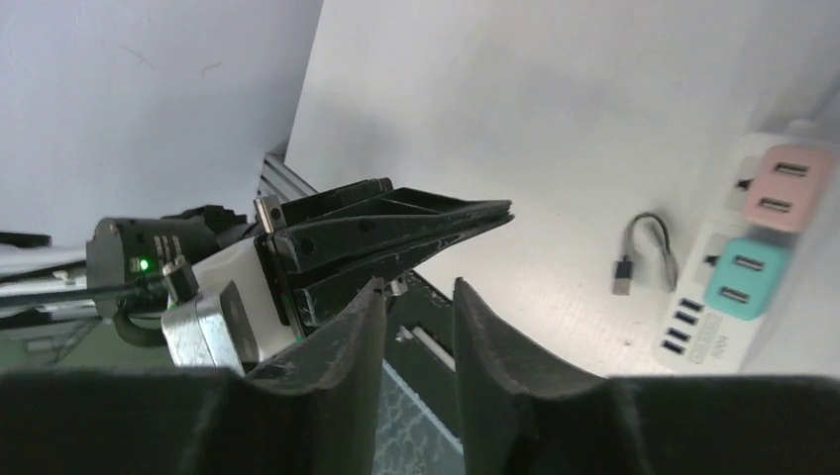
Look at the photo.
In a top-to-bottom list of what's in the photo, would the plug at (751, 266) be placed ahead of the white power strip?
Yes.
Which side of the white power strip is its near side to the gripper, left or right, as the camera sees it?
Left.
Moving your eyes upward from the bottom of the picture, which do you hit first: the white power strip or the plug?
The white power strip.
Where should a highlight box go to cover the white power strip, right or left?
Right.
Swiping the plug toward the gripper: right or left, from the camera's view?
Left.
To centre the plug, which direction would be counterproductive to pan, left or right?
Left.
